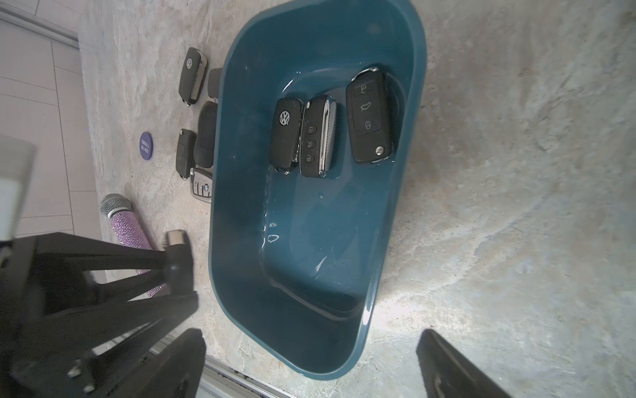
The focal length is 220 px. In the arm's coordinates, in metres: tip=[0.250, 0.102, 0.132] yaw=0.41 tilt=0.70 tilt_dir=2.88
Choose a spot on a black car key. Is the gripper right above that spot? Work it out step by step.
Black car key: at (367, 109)
Going straight down, the gripper lands at: (385, 266)
Gap right in the image ~ -0.010 m
Gap up in the image ~ 0.120 m
Image right, in the arm's axes = (cos(yaw), sin(yaw)) = (cos(0.41), sin(0.41)) = (0.917, 0.399)
Image up, in the arm's axes = (-sin(yaw), cos(yaw)) = (-0.399, 0.917)
Move = gap right * image right + gap up * image up = -0.010 * (0.917, 0.399) + 0.120 * (-0.399, 0.917) = (-0.057, 0.106) m
Goal = tip + move = (0.250, 0.102) + (-0.057, 0.106) = (0.193, 0.208) m
Distance to move = sqrt((-0.057)**2 + 0.106**2) = 0.120 m
Lined up (within 0.02 m)? 0.120 >= 0.02, so no
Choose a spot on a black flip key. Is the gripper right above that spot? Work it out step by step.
Black flip key: at (288, 113)
Going straight down, the gripper lands at: (385, 266)
Gap right in the image ~ -0.088 m
Gap up in the image ~ 0.131 m
Image right, in the arm's axes = (cos(yaw), sin(yaw)) = (cos(0.41), sin(0.41)) = (0.917, 0.399)
Image up, in the arm's axes = (-sin(yaw), cos(yaw)) = (-0.399, 0.917)
Move = gap right * image right + gap up * image up = -0.088 * (0.917, 0.399) + 0.131 * (-0.399, 0.917) = (-0.133, 0.085) m
Goal = tip + move = (0.250, 0.102) + (-0.133, 0.085) = (0.117, 0.187) m
Distance to move = sqrt((-0.133)**2 + 0.085**2) = 0.158 m
Lined up (within 0.02 m)? 0.158 >= 0.02, so no
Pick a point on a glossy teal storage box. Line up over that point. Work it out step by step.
Glossy teal storage box: at (299, 232)
Going straight down, the gripper lands at: (385, 266)
Gap right in the image ~ -0.091 m
Gap up in the image ~ 0.020 m
Image right, in the arm's axes = (cos(yaw), sin(yaw)) = (cos(0.41), sin(0.41)) = (0.917, 0.399)
Image up, in the arm's axes = (-sin(yaw), cos(yaw)) = (-0.399, 0.917)
Move = gap right * image right + gap up * image up = -0.091 * (0.917, 0.399) + 0.020 * (-0.399, 0.917) = (-0.091, -0.018) m
Goal = tip + move = (0.250, 0.102) + (-0.091, -0.018) = (0.159, 0.084) m
Distance to move = sqrt((-0.091)**2 + (-0.018)**2) = 0.093 m
Lined up to begin with (within 0.02 m)? 0.093 >= 0.02, so no
